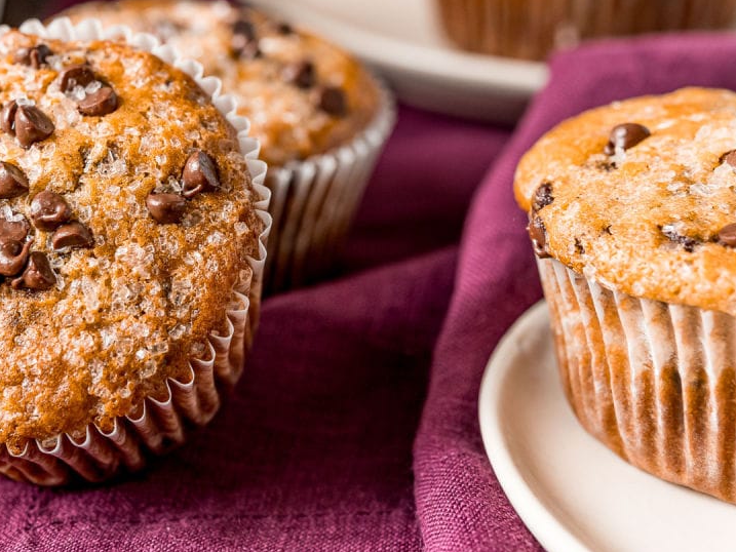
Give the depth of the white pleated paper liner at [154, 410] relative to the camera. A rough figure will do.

Around 0.30 meters.

